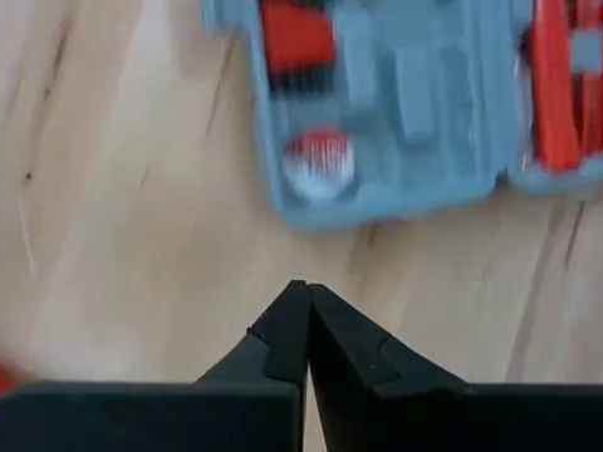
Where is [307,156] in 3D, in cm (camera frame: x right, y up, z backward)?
(0.2, 3.2, -18.6)

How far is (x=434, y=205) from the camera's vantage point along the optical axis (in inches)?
8.24

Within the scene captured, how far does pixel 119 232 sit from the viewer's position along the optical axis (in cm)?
16.5

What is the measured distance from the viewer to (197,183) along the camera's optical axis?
0.18 meters

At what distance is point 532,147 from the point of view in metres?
0.23

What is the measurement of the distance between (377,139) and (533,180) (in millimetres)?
96

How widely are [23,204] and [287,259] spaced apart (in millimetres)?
114

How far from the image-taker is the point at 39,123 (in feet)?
0.50

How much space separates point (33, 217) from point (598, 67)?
0.982ft

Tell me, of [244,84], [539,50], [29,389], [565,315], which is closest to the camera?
[29,389]

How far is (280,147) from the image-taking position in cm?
18.3

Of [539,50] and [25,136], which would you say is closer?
[25,136]

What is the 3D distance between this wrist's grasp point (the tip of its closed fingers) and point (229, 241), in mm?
83

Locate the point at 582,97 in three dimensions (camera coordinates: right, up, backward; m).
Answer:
(0.158, 0.073, -0.241)

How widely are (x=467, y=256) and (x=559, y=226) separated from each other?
75 mm

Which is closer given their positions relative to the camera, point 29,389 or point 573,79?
point 29,389

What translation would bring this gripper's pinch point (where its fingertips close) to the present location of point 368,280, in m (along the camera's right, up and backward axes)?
(0.033, -0.008, -0.105)

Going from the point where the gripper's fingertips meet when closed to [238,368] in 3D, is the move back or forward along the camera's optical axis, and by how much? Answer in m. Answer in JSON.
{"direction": "back", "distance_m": 0.048}

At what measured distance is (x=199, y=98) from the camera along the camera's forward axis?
6.92 inches

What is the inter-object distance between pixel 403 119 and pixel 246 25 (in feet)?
0.28

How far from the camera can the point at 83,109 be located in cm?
15.8

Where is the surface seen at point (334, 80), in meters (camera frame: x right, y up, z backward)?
(0.015, 0.067, -0.191)

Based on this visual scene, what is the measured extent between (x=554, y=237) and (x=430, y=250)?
97mm

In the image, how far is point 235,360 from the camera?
0.212ft

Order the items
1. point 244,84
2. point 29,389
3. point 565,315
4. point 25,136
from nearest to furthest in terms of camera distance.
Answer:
point 29,389 → point 25,136 → point 244,84 → point 565,315

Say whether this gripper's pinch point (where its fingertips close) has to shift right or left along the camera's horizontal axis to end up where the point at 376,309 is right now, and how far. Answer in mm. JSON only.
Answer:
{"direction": "right", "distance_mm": 37}

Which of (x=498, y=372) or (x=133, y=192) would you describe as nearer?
(x=133, y=192)
